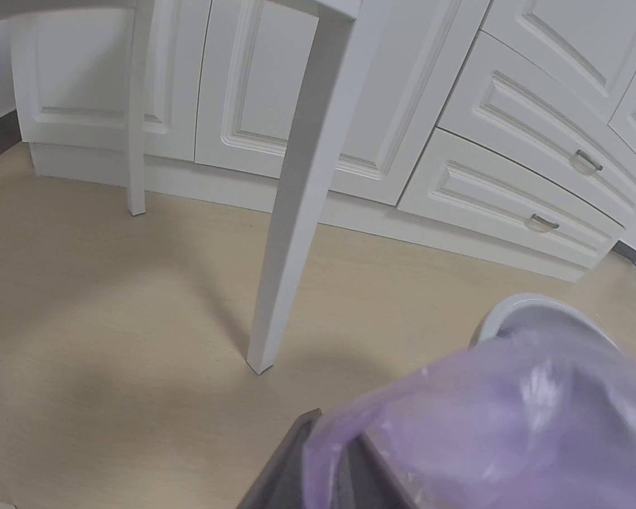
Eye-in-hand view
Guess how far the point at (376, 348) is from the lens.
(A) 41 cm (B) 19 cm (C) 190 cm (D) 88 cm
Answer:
(A)
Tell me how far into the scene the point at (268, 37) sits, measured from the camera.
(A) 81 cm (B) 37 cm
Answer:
(B)
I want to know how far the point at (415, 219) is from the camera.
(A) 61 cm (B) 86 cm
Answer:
(A)
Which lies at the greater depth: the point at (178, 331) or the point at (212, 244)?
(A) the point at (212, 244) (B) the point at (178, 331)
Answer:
(A)
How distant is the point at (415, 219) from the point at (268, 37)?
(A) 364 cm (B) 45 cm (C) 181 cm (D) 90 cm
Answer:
(B)
